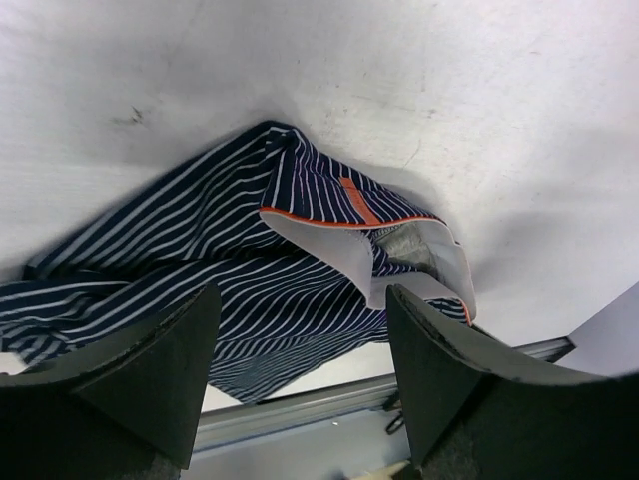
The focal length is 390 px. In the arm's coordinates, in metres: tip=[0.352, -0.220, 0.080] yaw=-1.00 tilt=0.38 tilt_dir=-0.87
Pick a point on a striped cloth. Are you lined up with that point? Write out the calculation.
Striped cloth: at (194, 230)
Spot straight below the gripper: (274, 220)
Gap right in the picture ≈ -0.035 m
Gap up in the picture ≈ -0.014 m
Picture right, in the arm's axes = (cos(yaw), sin(yaw)) = (cos(-1.00), sin(-1.00)) = (0.540, -0.841)
Picture up, in the arm's axes = (-sin(yaw), cos(yaw)) = (0.841, 0.540)
Move = gap right * picture right + gap up * picture up = -0.035 * (0.540, -0.841) + (-0.014) * (0.841, 0.540) = (-0.031, 0.022) m
Goal = tip + move = (0.352, -0.220) + (-0.031, 0.022) = (0.321, -0.198) m
Length of the move = sqrt((-0.031)^2 + 0.022^2) = 0.038 m
Lined up (within 0.02 m)? 0.038 >= 0.02, so no
